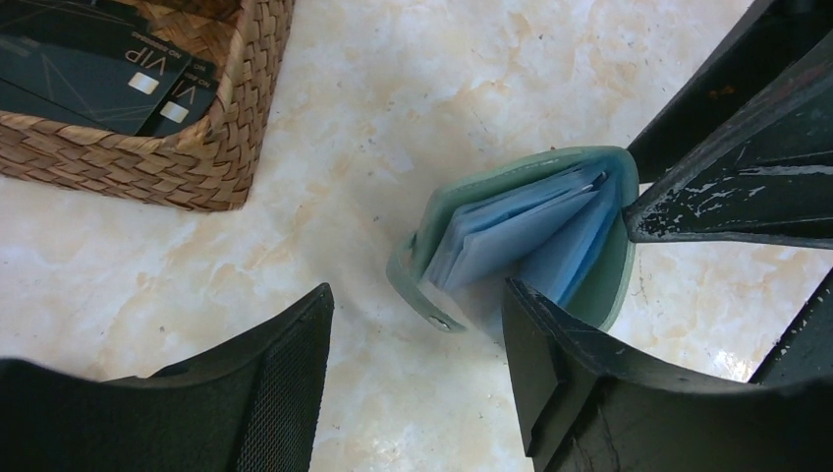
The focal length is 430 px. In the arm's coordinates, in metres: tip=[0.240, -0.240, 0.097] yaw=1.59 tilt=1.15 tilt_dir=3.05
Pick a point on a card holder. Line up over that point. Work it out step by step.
Card holder: at (530, 213)
Where the gripper would land: (388, 312)
Gap right in the image ≈ 0.036 m
Gap up in the image ≈ 0.026 m
Image right, in the arm's axes = (cos(yaw), sin(yaw)) = (cos(1.59), sin(1.59)) = (-0.019, 1.000)
Image up, in the arm's axes = (-sin(yaw), cos(yaw)) = (-1.000, -0.019)
Move = gap right × image right + gap up × image up = 0.036 × (-0.019, 1.000) + 0.026 × (-1.000, -0.019) = (-0.027, 0.036) m
Goal = tip + move = (0.240, -0.240) + (-0.027, 0.036) = (0.213, -0.204) m
Distance to move = √((-0.027)² + 0.036²) = 0.045 m
Lined up to begin with (within 0.02 m)? 0.045 ≥ 0.02, so no
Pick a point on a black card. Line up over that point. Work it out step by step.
Black card: at (79, 58)
Where the gripper would land: (388, 312)
Gap right in the image ≈ -0.157 m
Gap up in the image ≈ 0.116 m
Image right, in the arm's axes = (cos(yaw), sin(yaw)) = (cos(1.59), sin(1.59)) = (-0.019, 1.000)
Image up, in the arm's axes = (-sin(yaw), cos(yaw)) = (-1.000, -0.019)
Move = gap right × image right + gap up × image up = -0.157 × (-0.019, 1.000) + 0.116 × (-1.000, -0.019) = (-0.113, -0.159) m
Goal = tip + move = (0.240, -0.240) + (-0.113, -0.159) = (0.127, -0.399) m
Distance to move = √((-0.113)² + (-0.159)²) = 0.195 m
Lined up to begin with (within 0.02 m)? 0.195 ≥ 0.02, so no
